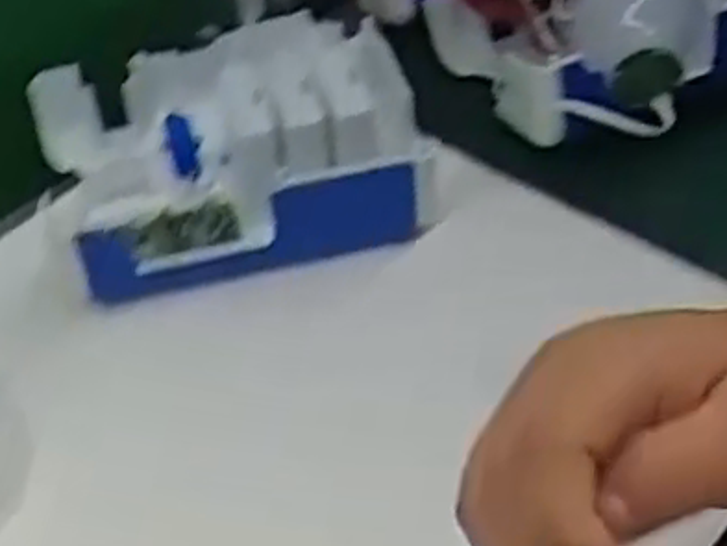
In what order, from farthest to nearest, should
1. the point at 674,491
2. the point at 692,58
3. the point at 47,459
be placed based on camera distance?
1. the point at 692,58
2. the point at 47,459
3. the point at 674,491

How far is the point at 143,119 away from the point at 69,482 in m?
0.229

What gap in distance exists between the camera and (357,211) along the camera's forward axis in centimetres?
56.0

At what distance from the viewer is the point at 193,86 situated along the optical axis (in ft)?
2.069

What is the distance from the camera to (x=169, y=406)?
0.526 metres

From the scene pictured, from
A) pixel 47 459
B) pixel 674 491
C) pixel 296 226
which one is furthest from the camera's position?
pixel 296 226

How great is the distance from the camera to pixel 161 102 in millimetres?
640

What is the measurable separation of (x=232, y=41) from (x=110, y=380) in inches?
7.63

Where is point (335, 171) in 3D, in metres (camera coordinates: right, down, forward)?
(-0.013, -0.047, 0.558)

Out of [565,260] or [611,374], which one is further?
[565,260]

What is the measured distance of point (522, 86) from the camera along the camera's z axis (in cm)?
59.2

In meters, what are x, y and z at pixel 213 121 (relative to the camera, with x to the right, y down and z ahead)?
(-0.075, -0.076, 0.602)

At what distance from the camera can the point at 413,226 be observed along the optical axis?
58.4 centimetres

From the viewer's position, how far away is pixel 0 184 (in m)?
1.017

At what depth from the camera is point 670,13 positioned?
0.584m

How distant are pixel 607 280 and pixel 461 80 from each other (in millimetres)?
154

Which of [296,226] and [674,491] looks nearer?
[674,491]

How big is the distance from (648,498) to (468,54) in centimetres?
43.0

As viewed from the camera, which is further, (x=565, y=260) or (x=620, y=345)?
(x=565, y=260)

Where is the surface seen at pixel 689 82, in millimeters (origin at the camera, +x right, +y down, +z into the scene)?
(168, -98, 629)

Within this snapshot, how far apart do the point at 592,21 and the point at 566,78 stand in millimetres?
42

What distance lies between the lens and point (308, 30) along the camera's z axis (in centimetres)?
63.4

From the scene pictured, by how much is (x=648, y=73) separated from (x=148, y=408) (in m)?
0.284
